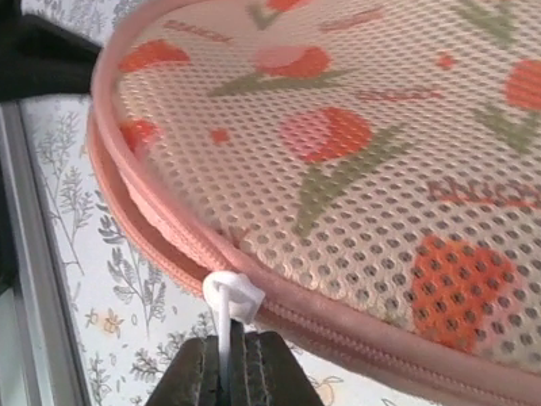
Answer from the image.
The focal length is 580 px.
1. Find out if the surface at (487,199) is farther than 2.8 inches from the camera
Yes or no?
yes
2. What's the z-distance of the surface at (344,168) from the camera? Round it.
about 5 inches
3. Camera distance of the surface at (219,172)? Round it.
about 5 inches
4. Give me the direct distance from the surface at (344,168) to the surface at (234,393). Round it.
about 3 inches
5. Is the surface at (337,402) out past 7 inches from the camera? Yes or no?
yes
